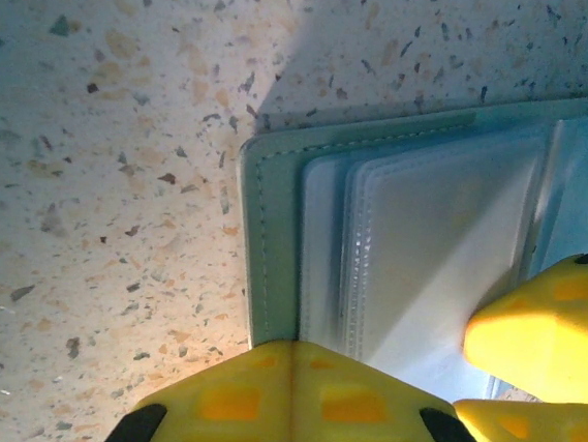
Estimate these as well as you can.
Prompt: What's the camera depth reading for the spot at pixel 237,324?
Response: 88 mm.

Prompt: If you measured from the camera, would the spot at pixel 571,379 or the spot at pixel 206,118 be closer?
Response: The spot at pixel 206,118.

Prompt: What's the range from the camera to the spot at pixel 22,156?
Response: 58 mm.

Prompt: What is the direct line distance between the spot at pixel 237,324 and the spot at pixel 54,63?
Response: 59 mm.

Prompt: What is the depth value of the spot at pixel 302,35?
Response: 71 mm.

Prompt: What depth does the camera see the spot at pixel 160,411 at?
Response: 62 mm.

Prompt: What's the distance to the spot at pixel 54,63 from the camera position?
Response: 56 mm.

